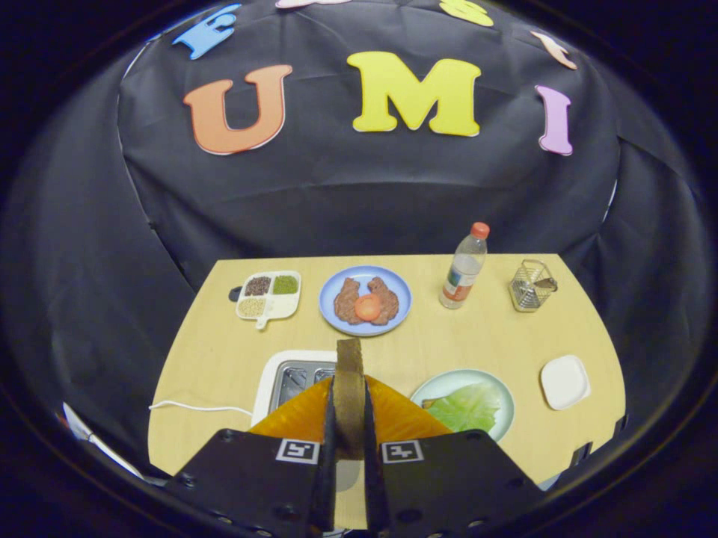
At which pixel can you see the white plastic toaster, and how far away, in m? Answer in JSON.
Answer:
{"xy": [286, 376], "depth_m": 0.248}

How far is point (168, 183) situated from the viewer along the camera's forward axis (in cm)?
51.8

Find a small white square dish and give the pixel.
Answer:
(565, 382)

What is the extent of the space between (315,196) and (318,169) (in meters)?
0.092

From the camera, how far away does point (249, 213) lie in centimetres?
65.1

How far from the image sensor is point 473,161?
1.869 ft

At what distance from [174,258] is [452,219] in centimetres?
100.9

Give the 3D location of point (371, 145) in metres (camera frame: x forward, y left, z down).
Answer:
(0.553, -0.034, -0.373)

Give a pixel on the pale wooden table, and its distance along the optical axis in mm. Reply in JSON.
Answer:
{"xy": [504, 336], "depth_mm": 437}

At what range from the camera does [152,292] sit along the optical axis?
0.609 metres

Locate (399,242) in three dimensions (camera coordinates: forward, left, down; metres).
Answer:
(0.768, -0.129, -0.099)

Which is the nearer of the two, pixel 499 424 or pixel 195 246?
pixel 499 424

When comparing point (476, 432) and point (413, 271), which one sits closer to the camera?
point (476, 432)

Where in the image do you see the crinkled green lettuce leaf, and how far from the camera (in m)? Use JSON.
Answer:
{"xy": [466, 407], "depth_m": 0.307}

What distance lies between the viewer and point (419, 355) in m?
0.424

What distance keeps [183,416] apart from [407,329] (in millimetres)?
523

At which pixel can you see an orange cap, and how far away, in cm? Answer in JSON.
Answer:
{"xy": [480, 230], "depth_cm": 37.1}

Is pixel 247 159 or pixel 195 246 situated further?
pixel 195 246

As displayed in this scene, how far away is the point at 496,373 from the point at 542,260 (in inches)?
19.78

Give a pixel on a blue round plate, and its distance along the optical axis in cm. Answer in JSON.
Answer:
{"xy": [365, 300], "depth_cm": 50.1}

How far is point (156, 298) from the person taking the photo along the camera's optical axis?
62.6 centimetres

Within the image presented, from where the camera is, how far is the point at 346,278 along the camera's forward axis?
56.5 centimetres

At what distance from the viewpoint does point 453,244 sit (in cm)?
78.1
